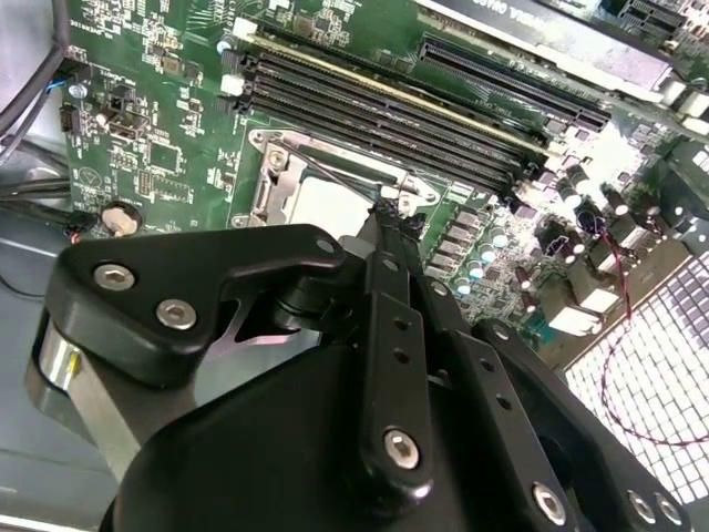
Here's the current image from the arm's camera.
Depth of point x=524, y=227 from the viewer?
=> 9.6 inches
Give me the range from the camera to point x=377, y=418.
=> 2.6 inches
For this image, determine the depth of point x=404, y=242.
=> 5.8 inches
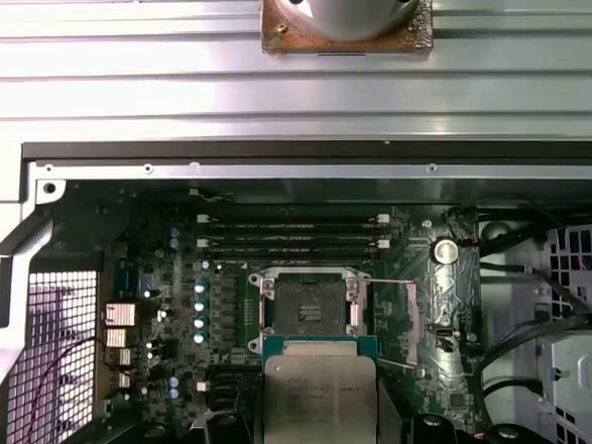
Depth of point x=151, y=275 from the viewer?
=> 13.4 inches
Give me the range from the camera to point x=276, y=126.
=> 14.5 inches
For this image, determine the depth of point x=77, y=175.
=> 7.7 inches
